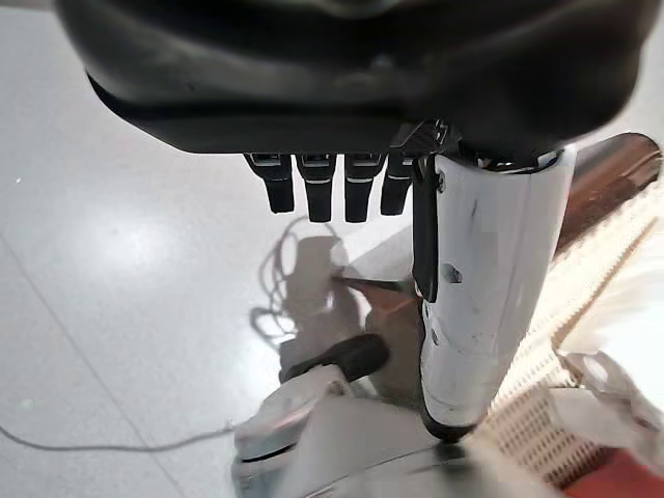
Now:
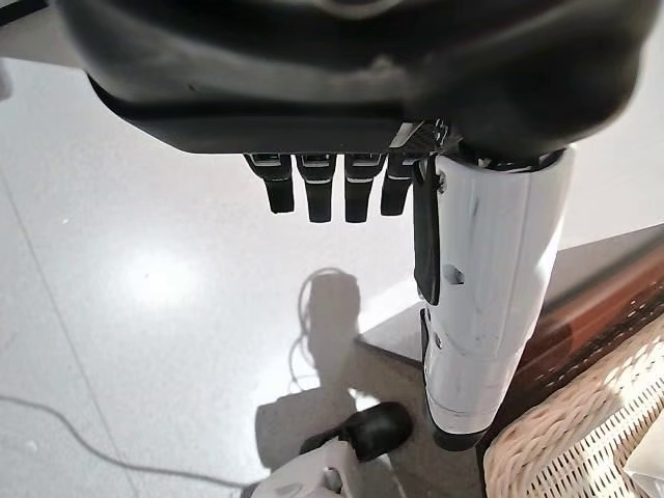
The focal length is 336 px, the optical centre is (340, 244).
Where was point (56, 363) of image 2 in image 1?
[36, 326]
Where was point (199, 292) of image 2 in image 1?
[173, 244]
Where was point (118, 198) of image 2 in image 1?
[71, 154]
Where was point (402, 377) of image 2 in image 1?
[376, 307]
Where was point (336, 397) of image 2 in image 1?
[318, 331]
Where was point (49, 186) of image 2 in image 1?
out of view
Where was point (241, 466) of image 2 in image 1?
[234, 398]
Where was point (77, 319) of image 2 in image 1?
[49, 281]
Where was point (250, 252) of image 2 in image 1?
[220, 202]
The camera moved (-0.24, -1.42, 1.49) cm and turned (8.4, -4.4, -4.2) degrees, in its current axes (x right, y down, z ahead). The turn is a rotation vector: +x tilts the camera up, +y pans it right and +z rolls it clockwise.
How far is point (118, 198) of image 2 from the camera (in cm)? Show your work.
In image 1: (71, 154)
Lens distortion: small
Without the rotation = (71, 154) rotated by (-8.4, 4.4, 4.2) degrees = (123, 192)
Disparity in y = 192 − 198 = -6 px, too small to triangulate
Estimated depth ≈ 60.8 cm
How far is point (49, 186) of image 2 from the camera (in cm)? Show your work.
In image 1: out of view, so can't triangulate
Estimated depth ≈ 61.1 cm
